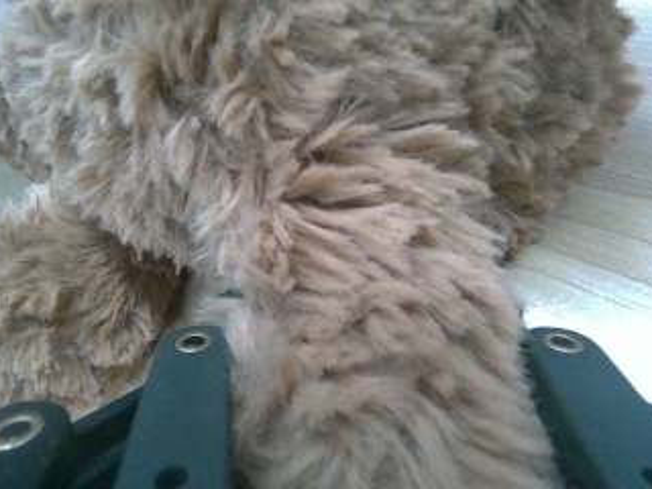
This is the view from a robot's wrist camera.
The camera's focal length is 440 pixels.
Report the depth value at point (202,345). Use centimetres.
I'd say 7.2 centimetres.
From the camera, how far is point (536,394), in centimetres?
6.4 centimetres from the camera.
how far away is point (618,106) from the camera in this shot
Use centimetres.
9.1 centimetres from the camera.
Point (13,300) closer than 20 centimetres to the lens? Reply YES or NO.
YES
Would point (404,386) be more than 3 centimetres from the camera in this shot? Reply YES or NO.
YES
